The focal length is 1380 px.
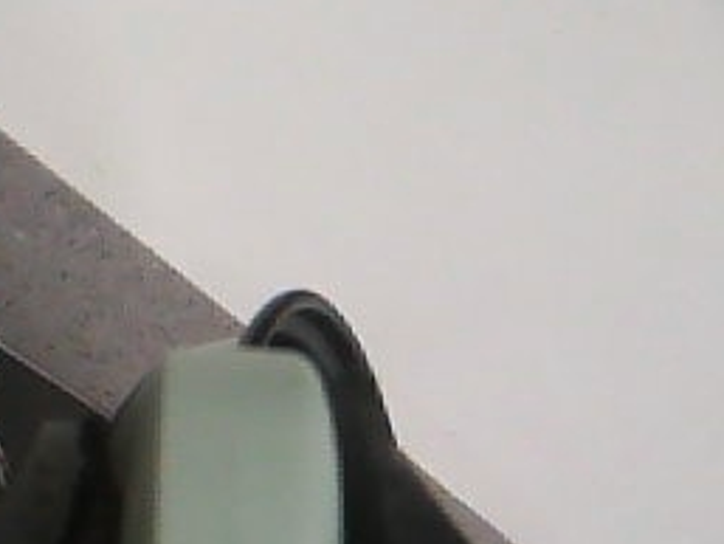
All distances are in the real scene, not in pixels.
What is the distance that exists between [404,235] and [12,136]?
0.525 ft

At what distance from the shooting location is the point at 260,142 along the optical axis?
506 mm

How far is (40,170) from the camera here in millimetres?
506

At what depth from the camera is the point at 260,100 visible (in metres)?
0.490

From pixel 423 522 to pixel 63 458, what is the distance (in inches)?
1.21

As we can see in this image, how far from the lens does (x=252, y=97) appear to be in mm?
489

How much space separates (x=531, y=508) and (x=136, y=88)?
344 millimetres

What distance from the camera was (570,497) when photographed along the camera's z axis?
2.343 feet

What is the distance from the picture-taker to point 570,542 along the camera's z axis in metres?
0.748

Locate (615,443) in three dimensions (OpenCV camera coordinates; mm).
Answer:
(121, 82, 683)

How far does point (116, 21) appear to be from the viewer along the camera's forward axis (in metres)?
0.456

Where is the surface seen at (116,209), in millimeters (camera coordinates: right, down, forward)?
(-95, -24, 527)

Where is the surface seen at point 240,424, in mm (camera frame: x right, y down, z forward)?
(-9, 11, 104)

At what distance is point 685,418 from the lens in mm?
672

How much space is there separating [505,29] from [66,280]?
0.177m

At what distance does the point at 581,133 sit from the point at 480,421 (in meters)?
0.184

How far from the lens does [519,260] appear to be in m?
0.572
